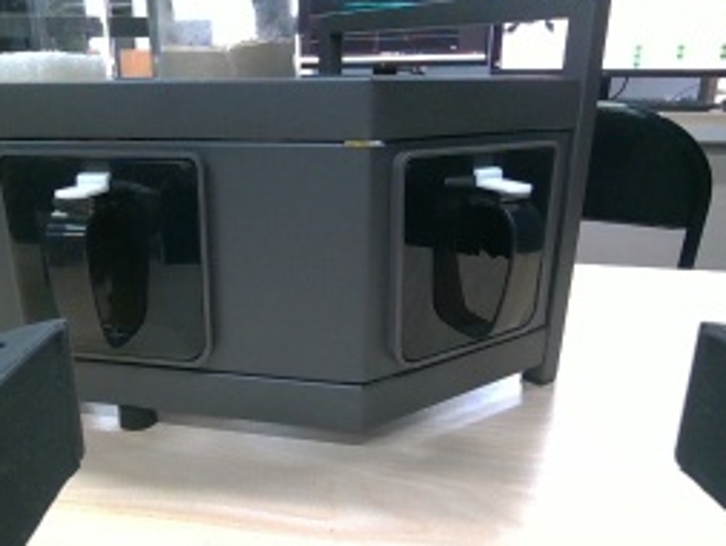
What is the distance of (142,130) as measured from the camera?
0.235 meters

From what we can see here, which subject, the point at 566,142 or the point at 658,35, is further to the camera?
the point at 658,35

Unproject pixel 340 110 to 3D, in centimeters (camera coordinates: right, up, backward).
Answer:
(-0.8, 5.5, -21.5)

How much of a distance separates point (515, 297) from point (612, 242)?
1.132 meters

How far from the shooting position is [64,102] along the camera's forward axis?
23.8cm

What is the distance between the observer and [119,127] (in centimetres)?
23.7

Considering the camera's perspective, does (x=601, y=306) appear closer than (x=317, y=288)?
No

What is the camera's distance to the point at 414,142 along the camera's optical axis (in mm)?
225

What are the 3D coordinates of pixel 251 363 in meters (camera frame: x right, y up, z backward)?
(-0.046, -0.037, -0.253)

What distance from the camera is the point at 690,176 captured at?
0.913 m

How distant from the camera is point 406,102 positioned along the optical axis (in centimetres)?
21.9

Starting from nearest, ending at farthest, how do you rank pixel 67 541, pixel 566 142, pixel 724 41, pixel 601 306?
pixel 67 541 → pixel 566 142 → pixel 601 306 → pixel 724 41

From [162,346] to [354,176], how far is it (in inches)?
4.27

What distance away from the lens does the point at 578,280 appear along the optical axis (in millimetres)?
543

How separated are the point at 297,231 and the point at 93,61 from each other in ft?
0.388

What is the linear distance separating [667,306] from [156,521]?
0.411m

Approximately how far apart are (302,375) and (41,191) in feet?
0.431

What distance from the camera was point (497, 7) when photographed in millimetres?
307

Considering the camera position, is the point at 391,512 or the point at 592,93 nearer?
the point at 391,512

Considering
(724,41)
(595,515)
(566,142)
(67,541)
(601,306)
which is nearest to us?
(67,541)

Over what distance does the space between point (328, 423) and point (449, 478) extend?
0.053 metres

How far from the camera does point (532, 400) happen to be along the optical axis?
1.047ft

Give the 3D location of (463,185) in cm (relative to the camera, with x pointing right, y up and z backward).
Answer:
(3.7, 3.3, -24.1)
